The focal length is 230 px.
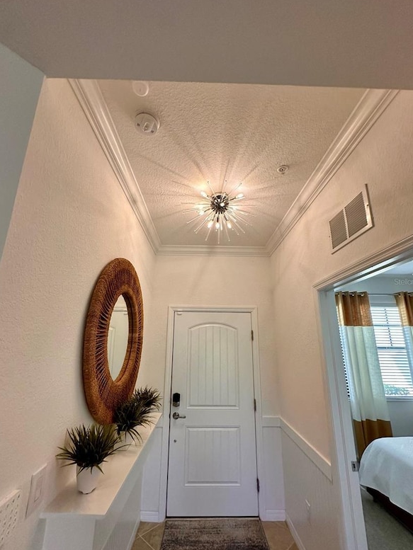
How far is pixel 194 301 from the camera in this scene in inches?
108

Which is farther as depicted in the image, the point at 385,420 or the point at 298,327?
the point at 385,420

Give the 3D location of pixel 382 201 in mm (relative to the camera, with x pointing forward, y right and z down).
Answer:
(1113, 821, -340)

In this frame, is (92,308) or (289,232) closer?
(92,308)

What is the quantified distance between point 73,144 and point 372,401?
14.1 feet

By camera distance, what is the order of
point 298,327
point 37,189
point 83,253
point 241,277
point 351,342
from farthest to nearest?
point 351,342
point 241,277
point 298,327
point 83,253
point 37,189

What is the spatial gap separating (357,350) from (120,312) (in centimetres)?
343

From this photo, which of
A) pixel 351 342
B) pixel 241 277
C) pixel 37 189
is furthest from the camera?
pixel 351 342

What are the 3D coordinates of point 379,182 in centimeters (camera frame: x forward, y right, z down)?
(114, 82, -44)

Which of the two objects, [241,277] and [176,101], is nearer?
[176,101]

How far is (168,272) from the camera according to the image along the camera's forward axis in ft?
9.25

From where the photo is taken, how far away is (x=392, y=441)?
8.09 feet

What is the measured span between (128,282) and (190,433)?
1.80 metres

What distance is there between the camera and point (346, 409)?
1.46m

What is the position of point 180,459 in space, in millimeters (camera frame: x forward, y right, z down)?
(2311, -259, 1876)

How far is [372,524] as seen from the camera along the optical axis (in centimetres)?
222

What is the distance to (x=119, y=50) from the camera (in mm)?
656

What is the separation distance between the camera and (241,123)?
1.27 metres

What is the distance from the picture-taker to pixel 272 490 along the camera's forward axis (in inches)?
89.3

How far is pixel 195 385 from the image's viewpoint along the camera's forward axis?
98.7 inches

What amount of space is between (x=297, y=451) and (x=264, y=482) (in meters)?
0.67

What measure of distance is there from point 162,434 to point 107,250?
2030 mm

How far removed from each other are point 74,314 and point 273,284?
7.20 feet
